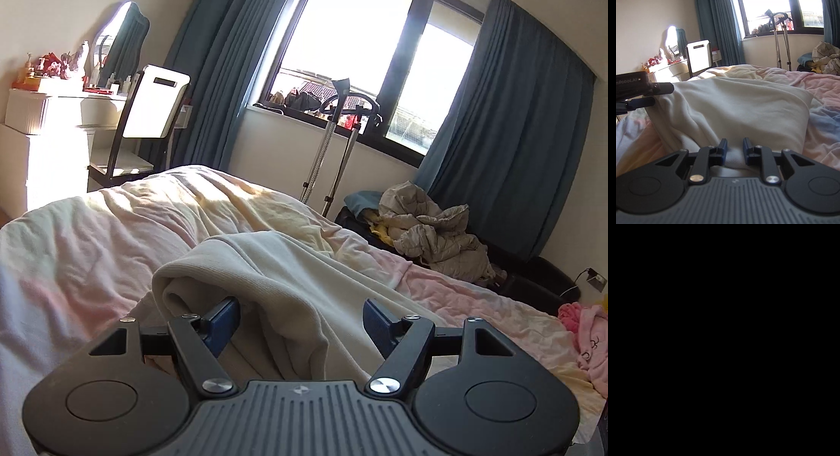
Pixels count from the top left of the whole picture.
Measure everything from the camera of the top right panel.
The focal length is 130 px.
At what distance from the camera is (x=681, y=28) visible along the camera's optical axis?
148.0 centimetres

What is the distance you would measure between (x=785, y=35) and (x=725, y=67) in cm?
88.2

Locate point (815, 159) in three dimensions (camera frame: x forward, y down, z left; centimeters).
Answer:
(15.9, 7.6, -13.6)

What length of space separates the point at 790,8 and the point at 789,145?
186.6 cm

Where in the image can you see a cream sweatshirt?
[737, 110]

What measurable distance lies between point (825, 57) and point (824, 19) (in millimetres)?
580

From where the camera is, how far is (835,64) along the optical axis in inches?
29.63

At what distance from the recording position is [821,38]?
1.057 m

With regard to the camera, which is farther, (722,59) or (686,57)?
(722,59)

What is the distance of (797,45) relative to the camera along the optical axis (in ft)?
4.231

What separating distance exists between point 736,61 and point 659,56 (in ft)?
3.509

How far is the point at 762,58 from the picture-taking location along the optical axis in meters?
1.627

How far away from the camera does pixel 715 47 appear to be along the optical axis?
183.9cm

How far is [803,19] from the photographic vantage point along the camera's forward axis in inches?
45.28

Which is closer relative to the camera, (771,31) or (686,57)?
(686,57)

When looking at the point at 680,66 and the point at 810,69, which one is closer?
the point at 810,69

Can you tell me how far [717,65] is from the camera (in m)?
1.850

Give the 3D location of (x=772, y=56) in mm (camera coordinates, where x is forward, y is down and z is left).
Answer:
(1526, -743, -587)
